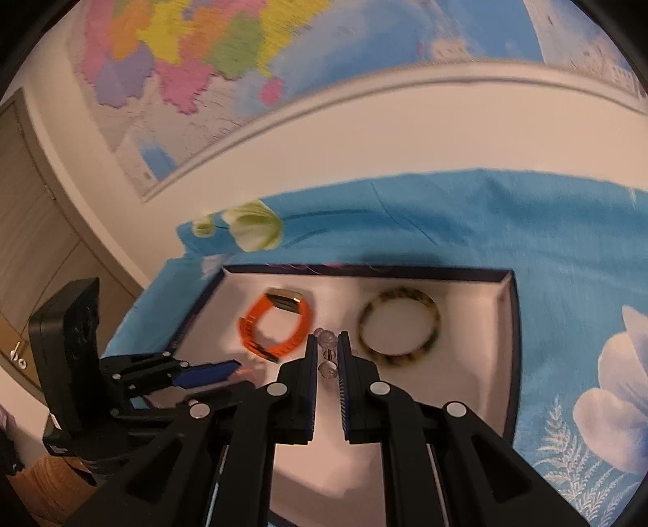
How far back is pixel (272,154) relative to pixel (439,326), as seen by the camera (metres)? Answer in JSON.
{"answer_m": 0.125}

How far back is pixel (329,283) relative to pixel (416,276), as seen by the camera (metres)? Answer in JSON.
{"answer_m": 0.043}

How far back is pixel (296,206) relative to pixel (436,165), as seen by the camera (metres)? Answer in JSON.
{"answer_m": 0.094}

